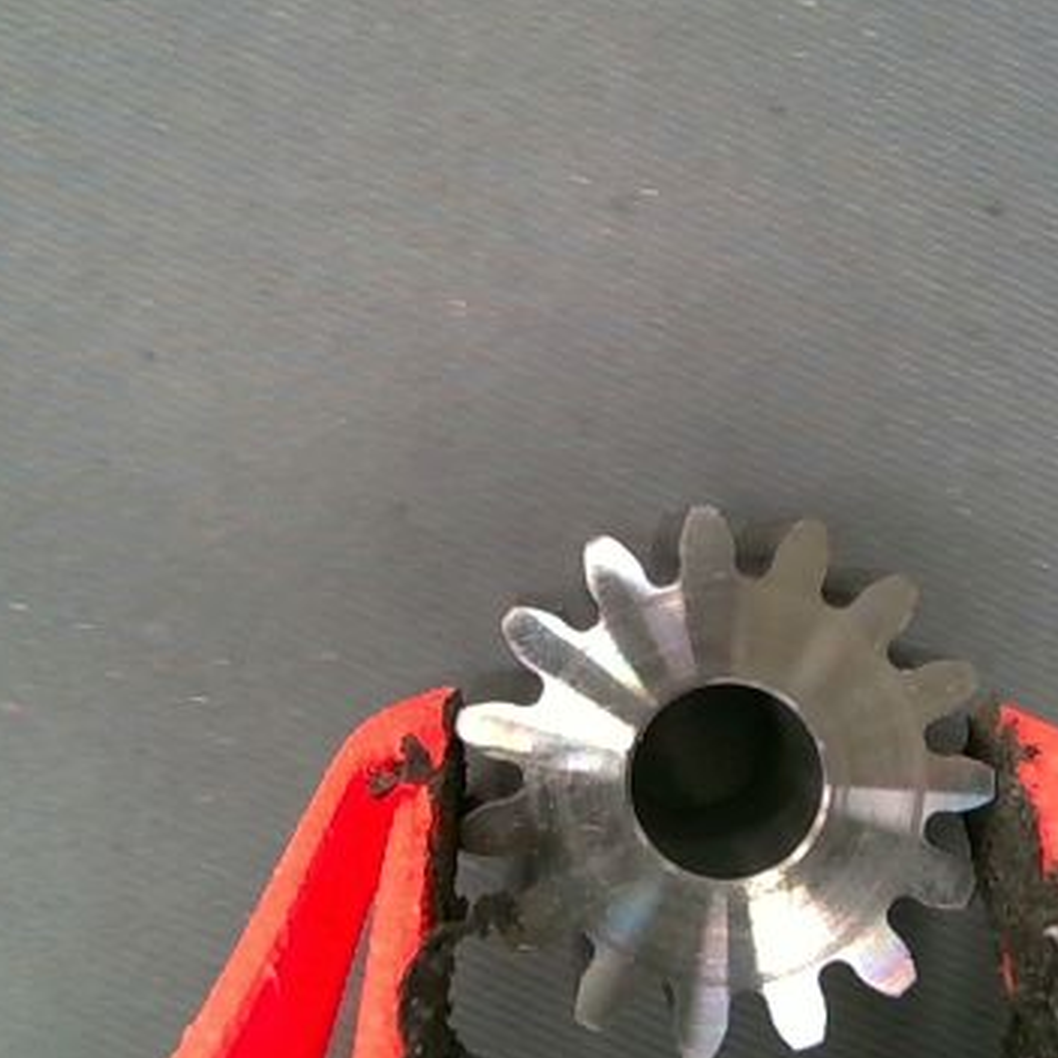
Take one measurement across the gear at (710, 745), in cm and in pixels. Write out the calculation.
Physical span ≈ 3.9 cm
Edge pixels: (583, 551), (863, 979)
Apparent span = √((863 − 583)² + (979 − 551)²) = 511 px
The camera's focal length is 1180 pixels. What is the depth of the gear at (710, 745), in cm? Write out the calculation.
Distance from the camera = focal length × physical span / apparent span = 1180 × 3.9 / 511 = 9.0 cm
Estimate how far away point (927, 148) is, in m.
0.12
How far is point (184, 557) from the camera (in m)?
0.12
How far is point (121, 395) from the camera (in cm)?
11.8
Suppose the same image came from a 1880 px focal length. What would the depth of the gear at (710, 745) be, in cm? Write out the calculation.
Distance from the camera = focal length × physical span / apparent span = 1880 × 3.9 / 511 = 14.3 cm
